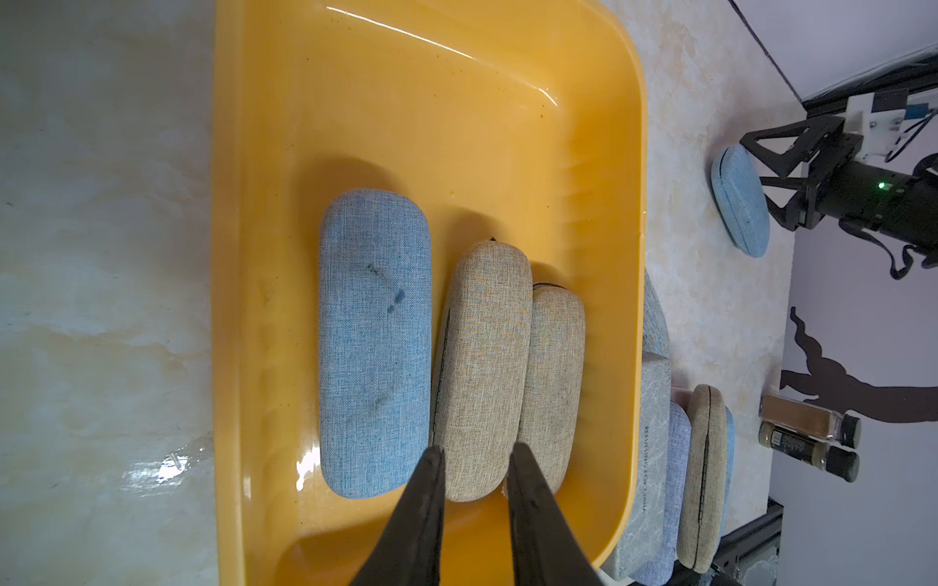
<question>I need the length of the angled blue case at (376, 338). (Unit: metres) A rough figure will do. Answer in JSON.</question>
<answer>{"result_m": 0.15}</answer>
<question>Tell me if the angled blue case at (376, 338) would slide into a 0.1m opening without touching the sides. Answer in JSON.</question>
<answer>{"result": true}</answer>
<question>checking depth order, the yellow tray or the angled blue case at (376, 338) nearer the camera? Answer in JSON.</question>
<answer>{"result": "angled blue case"}</answer>
